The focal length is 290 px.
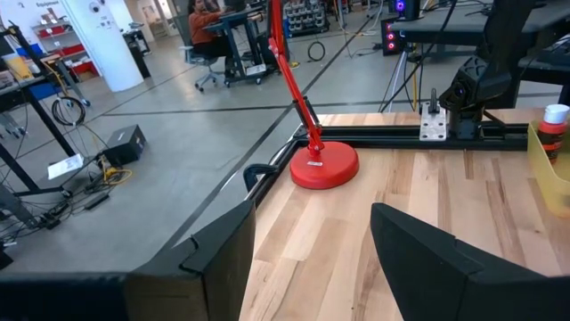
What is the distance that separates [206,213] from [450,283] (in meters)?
2.012

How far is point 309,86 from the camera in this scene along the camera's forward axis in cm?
358.7

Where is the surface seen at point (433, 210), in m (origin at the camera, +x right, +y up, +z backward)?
(0.234, -0.076, -0.461)

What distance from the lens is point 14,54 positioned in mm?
2224

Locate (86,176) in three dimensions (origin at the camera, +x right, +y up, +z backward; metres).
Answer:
(-1.978, -0.136, -2.817)

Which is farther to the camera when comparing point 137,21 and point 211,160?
point 137,21

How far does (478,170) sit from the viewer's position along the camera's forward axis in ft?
1.685

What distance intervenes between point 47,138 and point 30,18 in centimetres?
312.4

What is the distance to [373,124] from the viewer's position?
0.725 metres

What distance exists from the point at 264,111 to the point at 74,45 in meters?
5.087

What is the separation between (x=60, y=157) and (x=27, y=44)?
56.74 inches

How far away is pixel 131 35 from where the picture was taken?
17.787ft

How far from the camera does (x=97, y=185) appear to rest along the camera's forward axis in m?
2.650

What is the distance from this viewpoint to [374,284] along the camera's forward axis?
0.380m

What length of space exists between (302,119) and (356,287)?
0.335 m

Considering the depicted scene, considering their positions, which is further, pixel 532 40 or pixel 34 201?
pixel 34 201

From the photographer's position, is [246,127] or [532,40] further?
[246,127]

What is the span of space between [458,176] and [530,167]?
0.385 ft

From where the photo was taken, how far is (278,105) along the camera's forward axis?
10.767 ft

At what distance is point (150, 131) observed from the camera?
3489mm

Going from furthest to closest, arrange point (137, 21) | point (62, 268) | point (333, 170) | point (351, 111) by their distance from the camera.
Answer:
1. point (137, 21)
2. point (351, 111)
3. point (62, 268)
4. point (333, 170)

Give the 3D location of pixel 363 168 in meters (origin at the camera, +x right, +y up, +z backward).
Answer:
(0.157, -0.012, -0.594)

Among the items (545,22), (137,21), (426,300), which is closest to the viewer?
(426,300)
